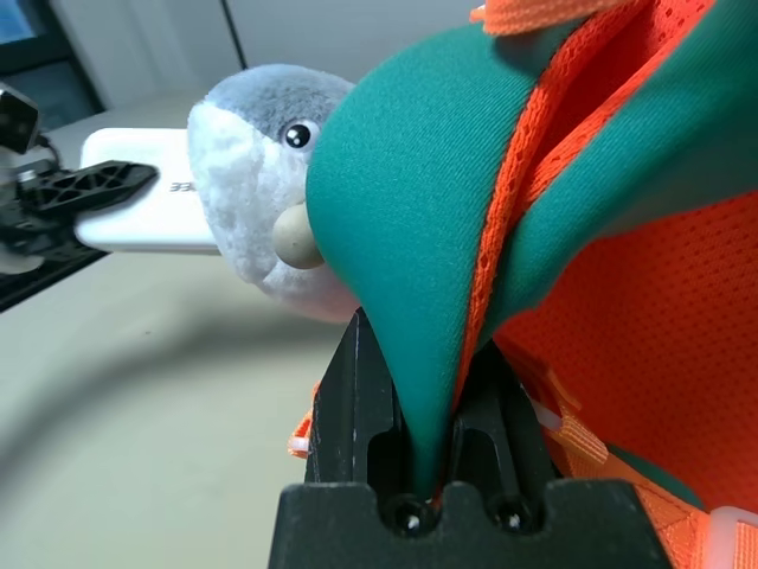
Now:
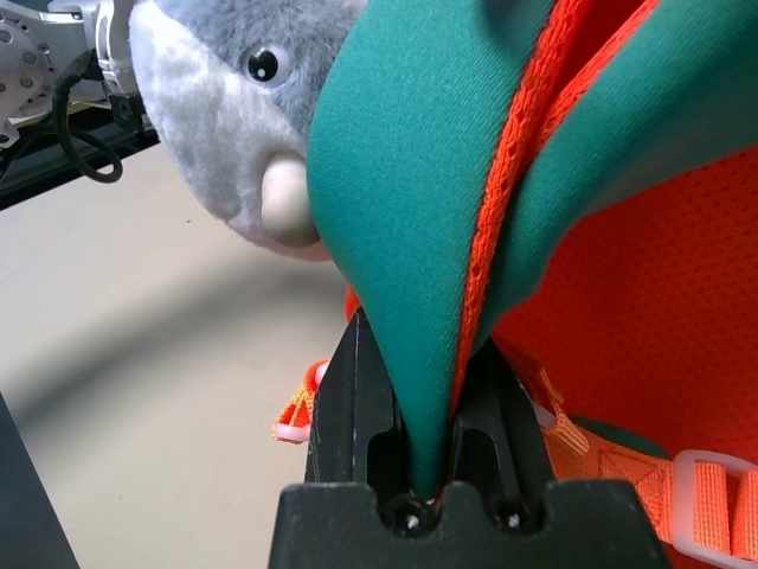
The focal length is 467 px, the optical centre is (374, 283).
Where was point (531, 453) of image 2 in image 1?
on the gripper
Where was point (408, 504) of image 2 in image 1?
on the gripper
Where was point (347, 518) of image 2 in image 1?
on the gripper
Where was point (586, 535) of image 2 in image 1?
on the gripper
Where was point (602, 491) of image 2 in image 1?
on the gripper
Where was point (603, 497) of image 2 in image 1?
on the gripper
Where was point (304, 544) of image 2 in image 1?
on the gripper
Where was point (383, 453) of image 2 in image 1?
on the gripper
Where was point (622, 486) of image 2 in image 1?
on the gripper
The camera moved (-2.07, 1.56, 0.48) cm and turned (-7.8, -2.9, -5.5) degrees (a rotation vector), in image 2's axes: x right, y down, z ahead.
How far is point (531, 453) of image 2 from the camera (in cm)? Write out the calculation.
Same point in image 1: it moves with the camera, so can't triangulate
Depth: about 7.5 cm
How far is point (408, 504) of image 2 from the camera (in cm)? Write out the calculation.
Same point in image 1: it moves with the camera, so can't triangulate
Depth: about 6.6 cm
